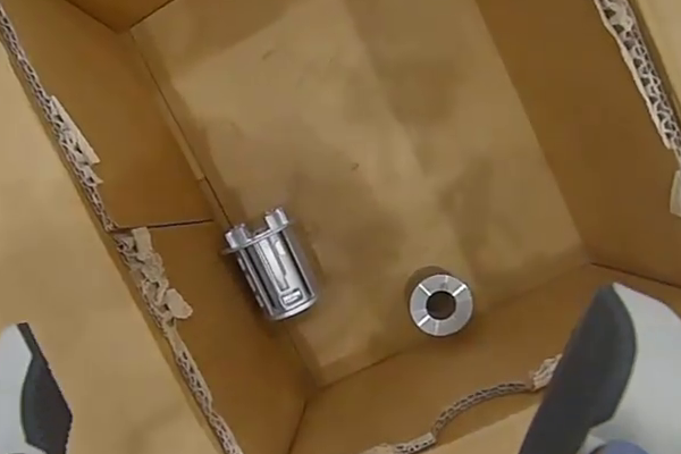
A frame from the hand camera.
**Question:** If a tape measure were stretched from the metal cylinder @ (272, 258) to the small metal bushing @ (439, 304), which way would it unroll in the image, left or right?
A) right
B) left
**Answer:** A)

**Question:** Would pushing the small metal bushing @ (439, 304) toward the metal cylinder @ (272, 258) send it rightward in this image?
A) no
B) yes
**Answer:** A)

